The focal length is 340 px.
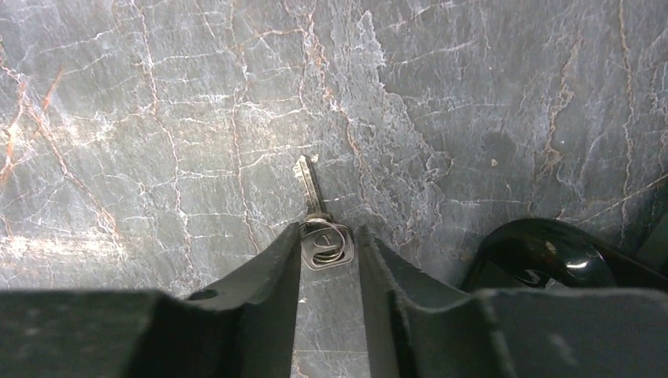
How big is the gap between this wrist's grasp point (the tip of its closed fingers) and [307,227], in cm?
1.0

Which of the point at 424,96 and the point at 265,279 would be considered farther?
the point at 424,96

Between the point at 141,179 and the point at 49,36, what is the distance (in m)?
0.067

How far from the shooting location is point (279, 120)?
0.141 m

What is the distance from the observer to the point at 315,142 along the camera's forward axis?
0.467ft

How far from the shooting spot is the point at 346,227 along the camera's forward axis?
0.153 meters

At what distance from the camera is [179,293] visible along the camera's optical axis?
177 millimetres

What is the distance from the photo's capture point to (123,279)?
0.178 meters

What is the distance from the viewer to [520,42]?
0.122 metres

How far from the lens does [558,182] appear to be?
0.138 metres

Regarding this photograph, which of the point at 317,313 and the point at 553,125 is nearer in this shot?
the point at 553,125

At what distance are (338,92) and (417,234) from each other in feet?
0.231

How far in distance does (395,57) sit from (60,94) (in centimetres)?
14.4

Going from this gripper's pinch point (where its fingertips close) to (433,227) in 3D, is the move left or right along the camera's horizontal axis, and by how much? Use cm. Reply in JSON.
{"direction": "right", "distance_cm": 4.6}

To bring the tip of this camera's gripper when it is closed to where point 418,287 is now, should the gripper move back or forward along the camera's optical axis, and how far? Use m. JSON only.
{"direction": "back", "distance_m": 0.071}

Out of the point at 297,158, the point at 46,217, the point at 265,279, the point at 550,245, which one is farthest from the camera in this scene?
the point at 46,217

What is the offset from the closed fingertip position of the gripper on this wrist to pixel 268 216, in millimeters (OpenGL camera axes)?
(-28, 5, -7)

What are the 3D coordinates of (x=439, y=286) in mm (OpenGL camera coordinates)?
(25, -23, -81)

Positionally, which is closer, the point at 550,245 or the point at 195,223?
the point at 550,245

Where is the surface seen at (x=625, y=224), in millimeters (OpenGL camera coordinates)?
(122, -14, -141)

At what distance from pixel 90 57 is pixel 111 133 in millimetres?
32

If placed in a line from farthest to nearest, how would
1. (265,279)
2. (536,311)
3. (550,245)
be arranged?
(550,245), (265,279), (536,311)

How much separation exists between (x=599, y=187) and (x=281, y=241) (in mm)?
129

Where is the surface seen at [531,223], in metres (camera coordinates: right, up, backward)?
(0.075, -0.012, -0.128)

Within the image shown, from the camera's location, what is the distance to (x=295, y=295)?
114 millimetres

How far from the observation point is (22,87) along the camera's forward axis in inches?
5.80

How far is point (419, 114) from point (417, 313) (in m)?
0.103
